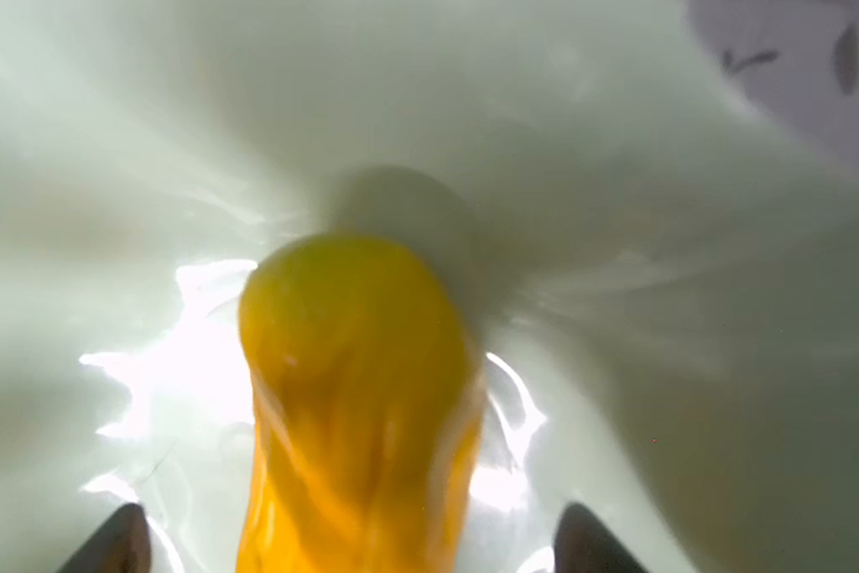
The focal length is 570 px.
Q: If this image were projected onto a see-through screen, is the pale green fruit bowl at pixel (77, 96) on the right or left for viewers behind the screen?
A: right
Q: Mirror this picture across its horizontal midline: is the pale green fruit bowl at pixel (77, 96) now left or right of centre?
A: left
